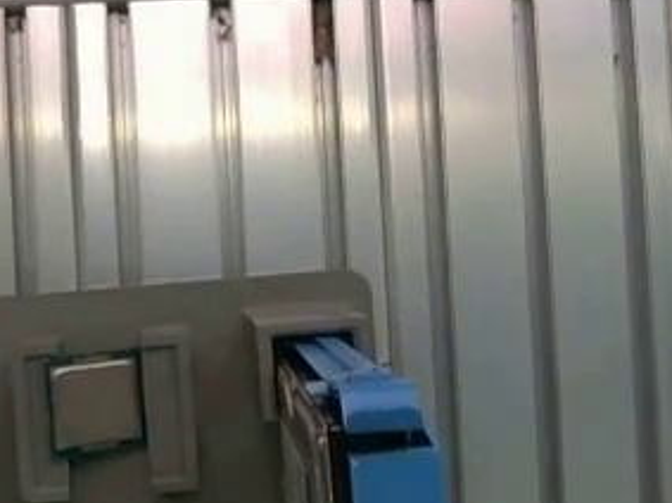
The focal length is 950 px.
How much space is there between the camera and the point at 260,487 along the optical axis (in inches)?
14.05

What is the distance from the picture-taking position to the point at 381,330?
1.224 ft

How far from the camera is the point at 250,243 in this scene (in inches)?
14.34

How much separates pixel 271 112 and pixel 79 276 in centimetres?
9.8

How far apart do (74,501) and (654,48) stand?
0.942 feet

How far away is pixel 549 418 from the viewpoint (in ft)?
1.27

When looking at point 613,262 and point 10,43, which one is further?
point 613,262

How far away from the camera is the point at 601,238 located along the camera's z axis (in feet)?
1.27

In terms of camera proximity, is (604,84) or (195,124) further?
(604,84)

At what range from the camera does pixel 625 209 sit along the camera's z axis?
1.276 feet

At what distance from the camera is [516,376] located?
0.38 m

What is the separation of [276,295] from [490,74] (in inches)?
4.80

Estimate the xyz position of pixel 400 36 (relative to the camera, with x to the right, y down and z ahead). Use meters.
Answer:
(0.025, -0.085, 0.372)

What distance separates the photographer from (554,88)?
1.254ft

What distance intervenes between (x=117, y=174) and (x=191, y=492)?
0.12 metres

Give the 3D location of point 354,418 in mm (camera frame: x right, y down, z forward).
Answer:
(4, 36, 207)

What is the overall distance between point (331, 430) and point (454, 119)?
19.4 cm

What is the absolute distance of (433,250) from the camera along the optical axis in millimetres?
379

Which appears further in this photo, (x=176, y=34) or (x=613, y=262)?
(x=613, y=262)

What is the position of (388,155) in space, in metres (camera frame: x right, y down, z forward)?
(0.020, -0.038, 0.372)

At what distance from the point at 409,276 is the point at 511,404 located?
6.4cm
